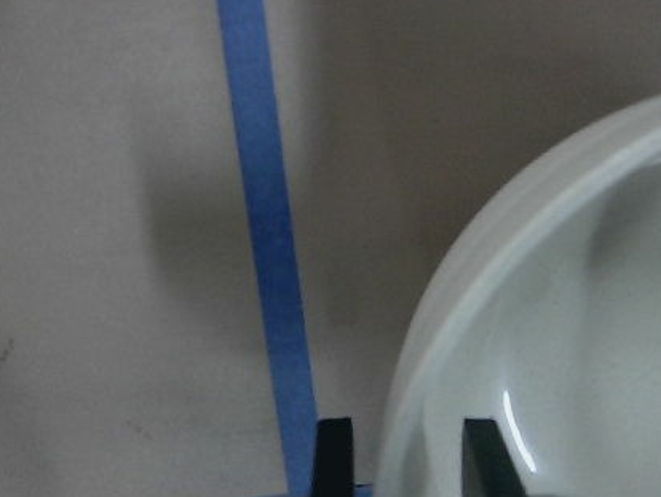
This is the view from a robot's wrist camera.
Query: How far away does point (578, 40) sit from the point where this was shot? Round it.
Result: approx. 16 cm
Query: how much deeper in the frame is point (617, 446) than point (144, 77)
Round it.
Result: approx. 4 cm
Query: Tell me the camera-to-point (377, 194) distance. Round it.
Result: approx. 17 cm
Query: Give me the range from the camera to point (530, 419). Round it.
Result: approx. 20 cm
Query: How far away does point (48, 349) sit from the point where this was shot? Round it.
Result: approx. 18 cm
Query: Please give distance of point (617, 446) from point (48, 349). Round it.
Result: approx. 15 cm
